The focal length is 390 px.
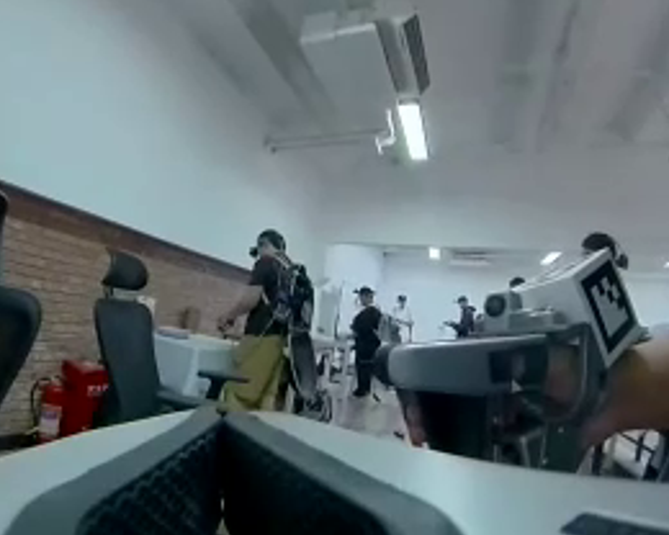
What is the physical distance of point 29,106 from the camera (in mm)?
1427

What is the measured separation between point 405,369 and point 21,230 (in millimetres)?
2119

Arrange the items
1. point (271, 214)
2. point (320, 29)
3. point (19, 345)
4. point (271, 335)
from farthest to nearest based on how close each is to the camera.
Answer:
point (271, 214) → point (271, 335) → point (320, 29) → point (19, 345)

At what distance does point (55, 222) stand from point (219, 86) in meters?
1.964

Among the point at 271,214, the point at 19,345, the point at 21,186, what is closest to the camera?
the point at 19,345

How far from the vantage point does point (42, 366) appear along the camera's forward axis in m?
1.764

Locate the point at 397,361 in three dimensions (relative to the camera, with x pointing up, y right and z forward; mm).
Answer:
(-56, 38, 238)

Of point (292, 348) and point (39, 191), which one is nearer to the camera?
point (39, 191)

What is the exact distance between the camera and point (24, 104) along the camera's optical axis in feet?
4.577

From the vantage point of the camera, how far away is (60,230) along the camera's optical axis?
1806mm

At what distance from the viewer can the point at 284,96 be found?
11.736 feet

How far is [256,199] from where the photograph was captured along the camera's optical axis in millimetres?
3883

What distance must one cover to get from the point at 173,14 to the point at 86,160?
1.419m

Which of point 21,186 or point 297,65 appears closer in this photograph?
point 21,186

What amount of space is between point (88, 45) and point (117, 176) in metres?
0.832

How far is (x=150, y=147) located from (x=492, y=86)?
3.349 metres

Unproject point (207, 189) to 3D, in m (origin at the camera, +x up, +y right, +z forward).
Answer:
(0.649, -1.035, 3.037)

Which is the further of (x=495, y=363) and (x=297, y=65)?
(x=297, y=65)

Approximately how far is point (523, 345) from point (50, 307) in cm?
230.2

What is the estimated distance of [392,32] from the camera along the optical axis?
2.271 meters

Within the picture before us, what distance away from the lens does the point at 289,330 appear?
2791 millimetres

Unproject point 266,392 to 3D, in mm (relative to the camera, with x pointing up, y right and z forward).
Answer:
(-864, -438, 2617)

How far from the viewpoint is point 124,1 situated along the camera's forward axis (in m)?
1.881
